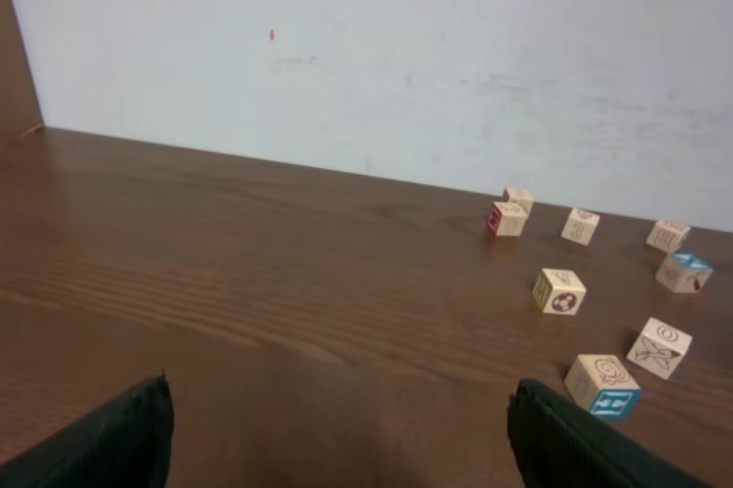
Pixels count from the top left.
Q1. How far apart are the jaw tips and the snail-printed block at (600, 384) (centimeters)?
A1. roughly 26.1 centimeters

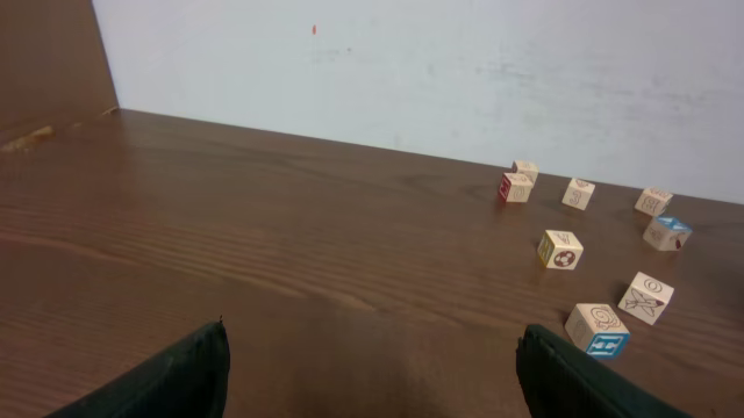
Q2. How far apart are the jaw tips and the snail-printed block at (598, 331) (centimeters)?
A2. roughly 26.1 centimeters

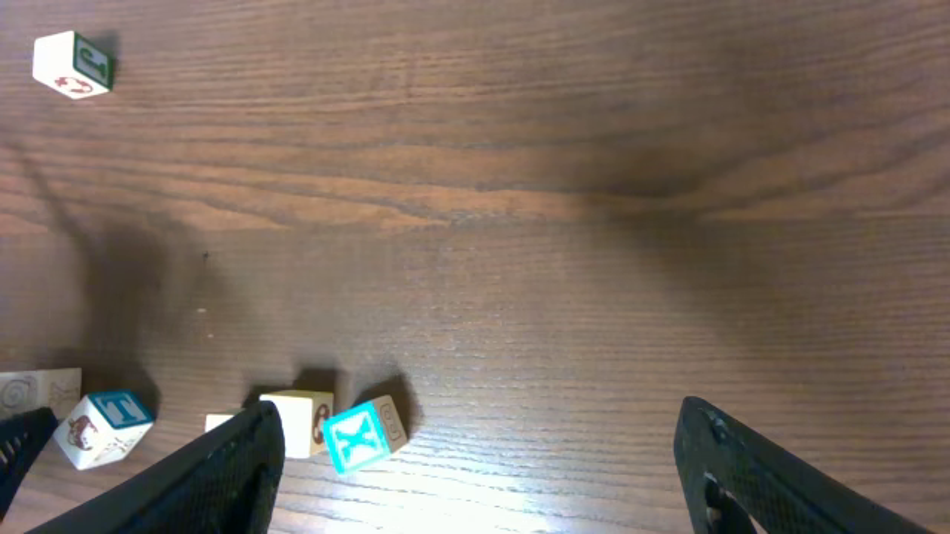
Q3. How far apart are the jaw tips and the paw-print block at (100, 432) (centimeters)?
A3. roughly 28.0 centimeters

